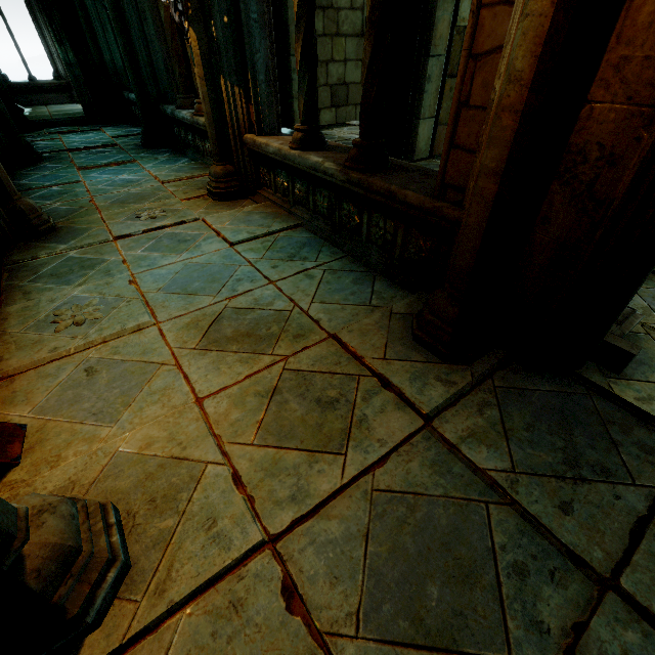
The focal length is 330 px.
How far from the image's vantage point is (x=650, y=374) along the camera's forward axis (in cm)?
206

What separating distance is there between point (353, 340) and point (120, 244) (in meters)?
2.95

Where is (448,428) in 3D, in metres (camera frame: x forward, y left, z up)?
(1.82, -0.67, -0.56)

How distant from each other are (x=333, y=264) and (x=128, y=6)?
6.82 m

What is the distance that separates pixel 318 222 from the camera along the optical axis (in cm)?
376

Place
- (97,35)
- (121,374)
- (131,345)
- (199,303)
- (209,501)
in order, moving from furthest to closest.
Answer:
(97,35) → (199,303) → (131,345) → (121,374) → (209,501)

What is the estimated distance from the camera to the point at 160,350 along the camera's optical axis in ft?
7.57

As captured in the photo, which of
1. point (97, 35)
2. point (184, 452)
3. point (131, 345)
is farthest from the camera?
point (97, 35)

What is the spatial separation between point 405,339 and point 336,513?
123 centimetres

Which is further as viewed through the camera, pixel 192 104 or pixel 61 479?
pixel 192 104

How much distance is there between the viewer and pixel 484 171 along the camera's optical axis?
1619 mm

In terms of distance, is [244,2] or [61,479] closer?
[61,479]

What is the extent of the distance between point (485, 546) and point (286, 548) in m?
0.86

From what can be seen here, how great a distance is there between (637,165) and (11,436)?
10.5 ft

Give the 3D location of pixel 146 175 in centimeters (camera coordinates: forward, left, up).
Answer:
(560, 309, 260)

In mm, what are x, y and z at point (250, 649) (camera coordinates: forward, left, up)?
(1150, 271, -1131)

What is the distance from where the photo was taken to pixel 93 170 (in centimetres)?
597

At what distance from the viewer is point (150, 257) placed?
3359mm

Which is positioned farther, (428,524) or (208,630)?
(428,524)

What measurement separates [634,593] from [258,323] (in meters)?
2.36

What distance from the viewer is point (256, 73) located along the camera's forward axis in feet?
12.3

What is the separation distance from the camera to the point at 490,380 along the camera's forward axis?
2.08m

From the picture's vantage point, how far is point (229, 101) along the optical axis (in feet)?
13.2
